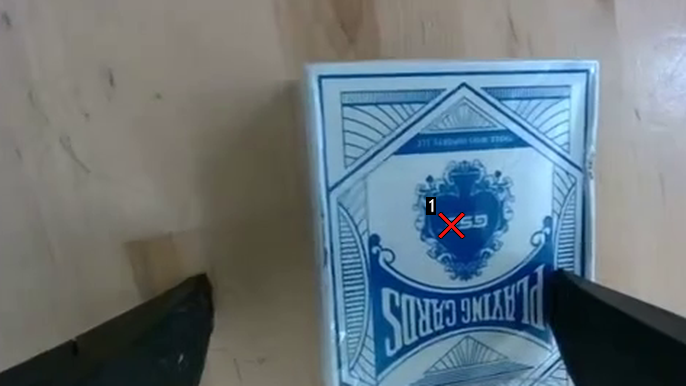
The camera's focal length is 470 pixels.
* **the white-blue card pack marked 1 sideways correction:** Right by 1 centimeter.
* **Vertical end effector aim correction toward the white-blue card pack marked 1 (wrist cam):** Up.
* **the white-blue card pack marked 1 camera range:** 9 centimeters.
